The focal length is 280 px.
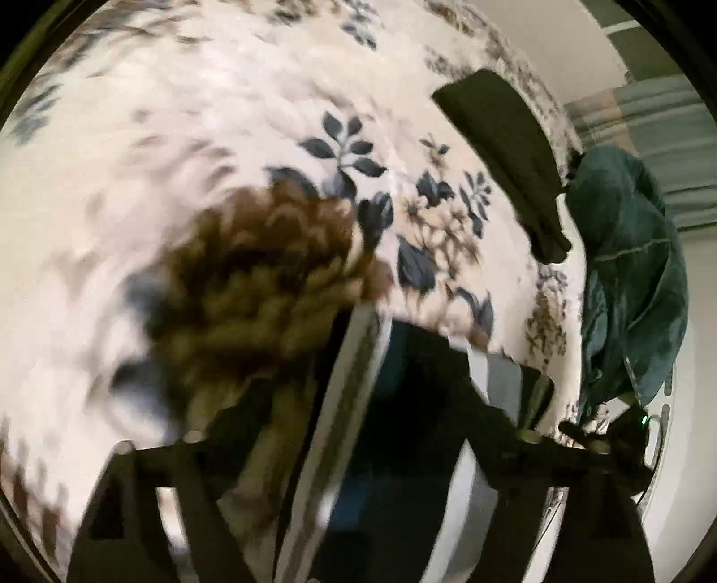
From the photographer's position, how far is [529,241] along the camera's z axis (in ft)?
1.142

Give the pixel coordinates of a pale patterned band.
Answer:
(345, 404)

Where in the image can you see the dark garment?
(403, 426)

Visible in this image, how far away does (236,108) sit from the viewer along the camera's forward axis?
14.1 cm

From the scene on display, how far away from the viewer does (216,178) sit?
0.136m

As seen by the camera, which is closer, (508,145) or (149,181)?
(149,181)

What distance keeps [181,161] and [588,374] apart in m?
0.807

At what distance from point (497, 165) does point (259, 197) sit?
0.295m

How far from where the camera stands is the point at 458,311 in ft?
0.798

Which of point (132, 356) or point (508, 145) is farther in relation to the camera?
point (508, 145)

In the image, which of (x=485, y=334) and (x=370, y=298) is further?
(x=485, y=334)

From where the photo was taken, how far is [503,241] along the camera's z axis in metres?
0.303

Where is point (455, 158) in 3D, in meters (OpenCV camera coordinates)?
(0.107, -0.161, 0.261)

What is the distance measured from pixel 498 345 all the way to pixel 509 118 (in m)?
0.323

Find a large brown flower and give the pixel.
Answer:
[260,269]

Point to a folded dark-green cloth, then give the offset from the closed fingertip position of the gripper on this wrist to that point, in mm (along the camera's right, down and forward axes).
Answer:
[507, 157], offset (187, -220, 144)

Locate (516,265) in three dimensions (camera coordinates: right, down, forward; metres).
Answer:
(0.209, -0.050, 0.319)

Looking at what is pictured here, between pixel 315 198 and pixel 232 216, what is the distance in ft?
0.187

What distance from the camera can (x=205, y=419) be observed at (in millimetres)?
124

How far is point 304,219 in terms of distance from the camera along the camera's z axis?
16.6 cm

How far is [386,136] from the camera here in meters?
0.210

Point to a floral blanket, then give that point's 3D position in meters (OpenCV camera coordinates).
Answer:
(224, 135), at (-0.089, -0.110, 0.137)
